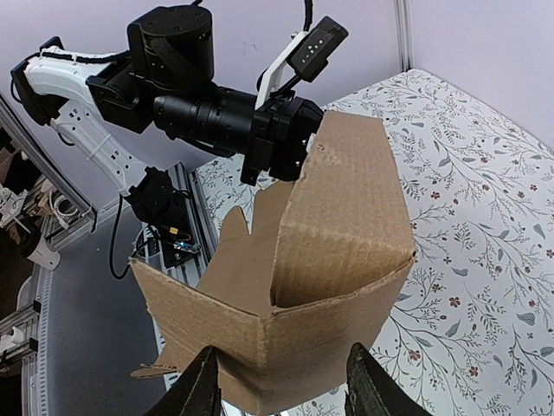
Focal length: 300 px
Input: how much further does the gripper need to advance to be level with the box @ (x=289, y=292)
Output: Around 2.1 cm
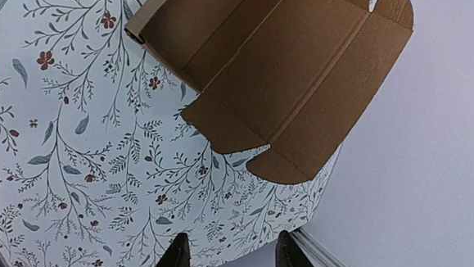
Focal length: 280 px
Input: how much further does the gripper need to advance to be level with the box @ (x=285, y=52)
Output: Around 19.8 cm
